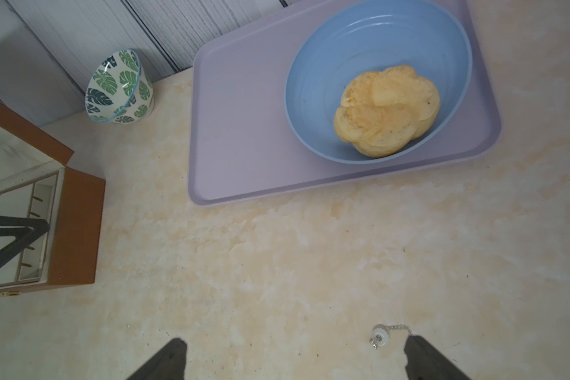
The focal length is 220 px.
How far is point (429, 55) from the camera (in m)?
0.260
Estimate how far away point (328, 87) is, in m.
0.291
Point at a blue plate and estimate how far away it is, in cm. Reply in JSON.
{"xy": [383, 34], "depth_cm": 28.2}
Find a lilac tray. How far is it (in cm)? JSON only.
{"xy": [249, 159], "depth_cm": 31.7}
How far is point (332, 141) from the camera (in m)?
0.269
